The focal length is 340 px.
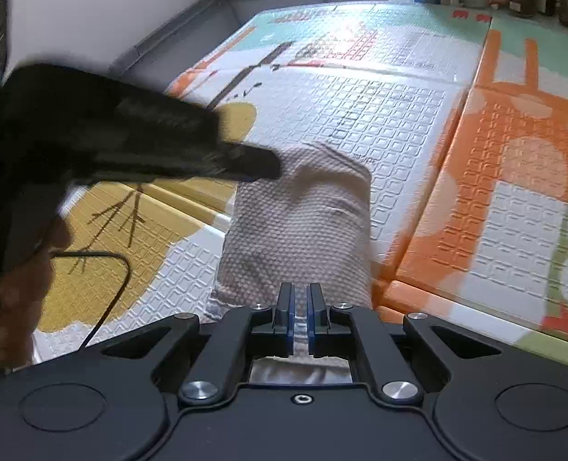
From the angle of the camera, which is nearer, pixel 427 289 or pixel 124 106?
pixel 124 106

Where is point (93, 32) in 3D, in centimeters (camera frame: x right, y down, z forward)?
(-83.5, -83.0, 111.0)

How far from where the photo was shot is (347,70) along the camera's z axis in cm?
44.3

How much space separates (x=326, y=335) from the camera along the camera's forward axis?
0.091 metres

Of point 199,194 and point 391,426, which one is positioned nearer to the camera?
point 391,426

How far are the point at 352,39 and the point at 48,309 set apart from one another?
0.640 meters

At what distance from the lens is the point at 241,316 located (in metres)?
0.091

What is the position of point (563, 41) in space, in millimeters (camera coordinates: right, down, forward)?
(480, -321, 369)

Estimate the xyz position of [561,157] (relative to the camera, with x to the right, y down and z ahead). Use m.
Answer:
(0.284, -0.071, 0.258)

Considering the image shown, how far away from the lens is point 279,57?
0.560 meters

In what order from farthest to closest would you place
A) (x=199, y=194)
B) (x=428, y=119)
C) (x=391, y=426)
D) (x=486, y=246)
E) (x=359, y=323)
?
(x=199, y=194)
(x=428, y=119)
(x=486, y=246)
(x=359, y=323)
(x=391, y=426)

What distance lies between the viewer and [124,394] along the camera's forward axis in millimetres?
52

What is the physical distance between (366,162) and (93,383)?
32.3 centimetres

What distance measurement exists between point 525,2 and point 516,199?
50.9cm

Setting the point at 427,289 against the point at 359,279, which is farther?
the point at 427,289

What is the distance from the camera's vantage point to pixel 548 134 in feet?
0.912

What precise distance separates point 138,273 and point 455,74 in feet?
1.550

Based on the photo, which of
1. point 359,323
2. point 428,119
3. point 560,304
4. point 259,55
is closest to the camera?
point 359,323

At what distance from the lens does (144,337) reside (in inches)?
3.06

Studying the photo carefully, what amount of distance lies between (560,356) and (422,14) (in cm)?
61.0

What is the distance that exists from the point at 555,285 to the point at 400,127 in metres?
0.233

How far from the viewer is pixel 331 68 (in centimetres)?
46.0

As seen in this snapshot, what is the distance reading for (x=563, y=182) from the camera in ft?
0.804
